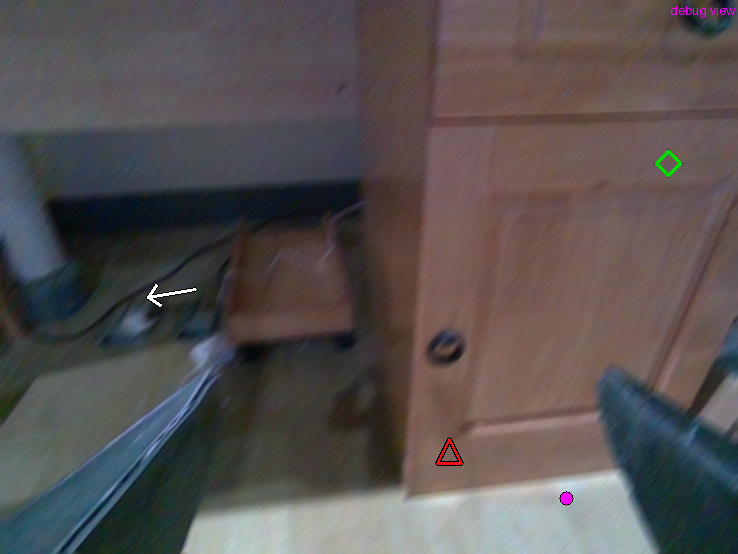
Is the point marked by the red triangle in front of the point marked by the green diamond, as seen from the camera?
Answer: no
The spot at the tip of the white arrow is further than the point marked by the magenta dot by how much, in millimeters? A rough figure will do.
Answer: 517 millimetres
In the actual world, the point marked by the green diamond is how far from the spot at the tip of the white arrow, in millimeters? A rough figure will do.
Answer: 1156 millimetres
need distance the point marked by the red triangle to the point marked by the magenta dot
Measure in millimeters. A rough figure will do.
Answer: 239 millimetres
